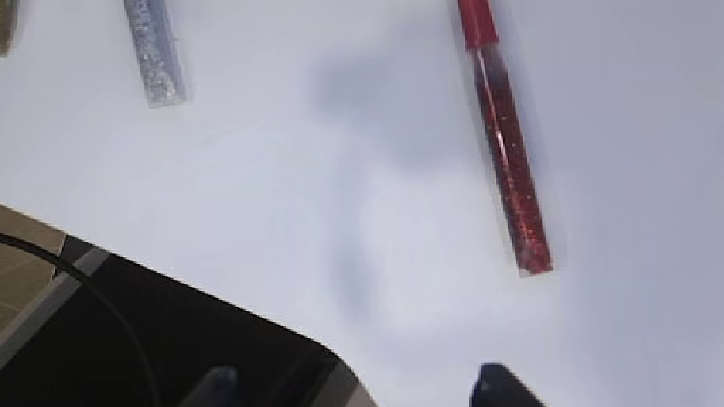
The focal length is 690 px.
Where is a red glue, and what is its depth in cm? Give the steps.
Pixel: (502, 119)
Opposite edges: (481, 124), (517, 115)
Span in pixels = √((517 − 481)² + (124 − 115)²) = 37 px
True span ≈ 1.5 cm
Depth = focal length × true span ÷ span in pixels = 690 × 1.5 ÷ 37 = 28.0 cm
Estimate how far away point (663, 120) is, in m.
0.29
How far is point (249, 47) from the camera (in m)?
0.31
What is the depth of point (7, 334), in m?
0.69
